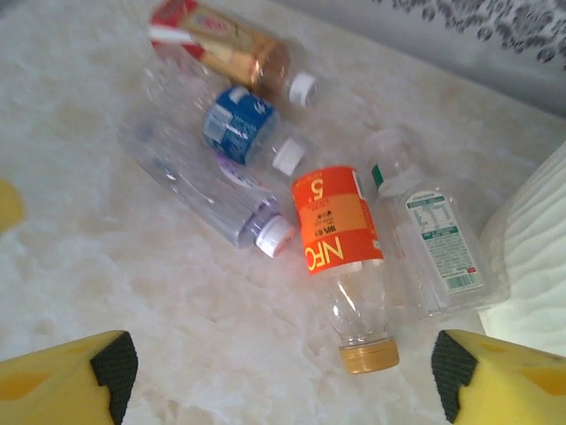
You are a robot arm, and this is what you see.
(1) If the gold cap @ (369, 355) stays put, which way does the red-label bottle @ (225, 40) go to reach it, right or left?
Options: right | left
Solution: right
(2) Is the blue-label bottle @ (239, 119) positioned on the right or on the left of the gold cap @ (369, 355), as seen in the image?
Options: right | left
Solution: left
(3) Horizontally, is the gripper on the left of the orange-label bottle @ (340, 230)?
Options: No | Yes
Solution: Yes
(4) To land on the blue-label bottle @ (239, 119), should the gold cap @ (369, 355) move up or down on screen?
Options: up | down
Solution: up
(5) In the image, to move the red-label bottle @ (225, 40) to the gold cap @ (369, 355), is the direction down or up?
Options: up | down
Solution: down
(6) Is advancing the gripper 200 mm enough to take its fingertips past the gold cap @ (369, 355)?
Options: Yes | No
Solution: Yes
